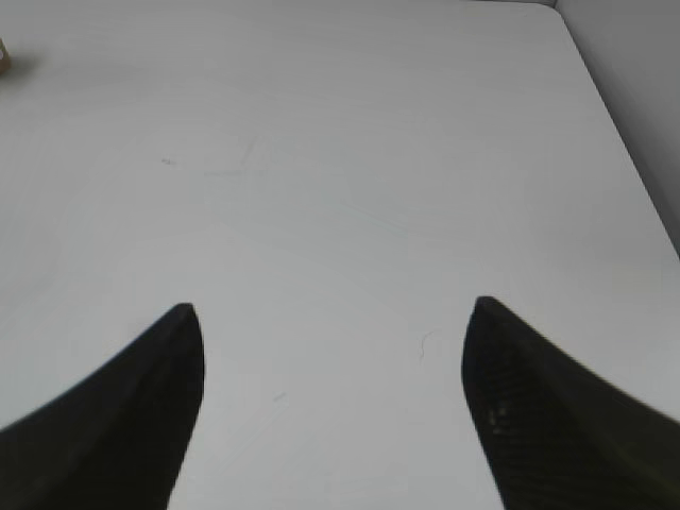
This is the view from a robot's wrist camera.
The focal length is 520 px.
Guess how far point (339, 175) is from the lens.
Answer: around 17.2 in
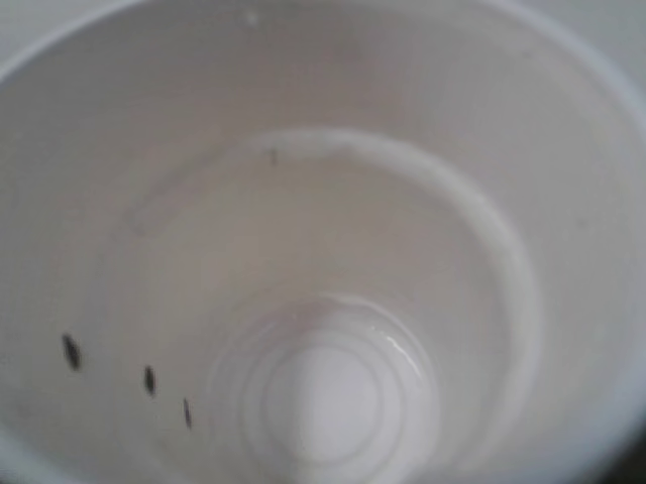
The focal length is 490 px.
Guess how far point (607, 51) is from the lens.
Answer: around 6.7 in
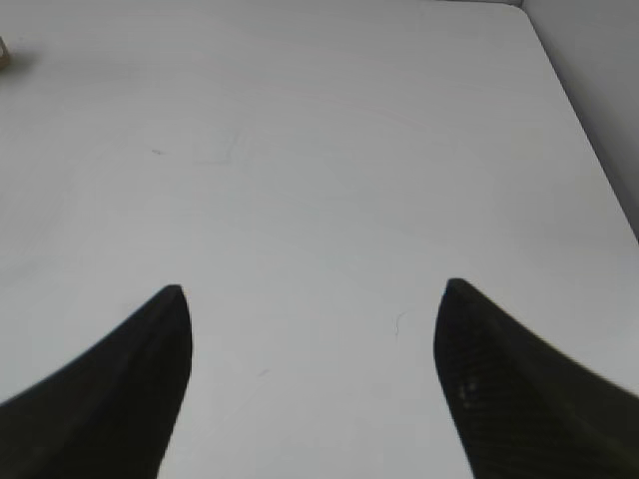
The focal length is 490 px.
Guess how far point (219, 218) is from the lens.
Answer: around 15.5 in
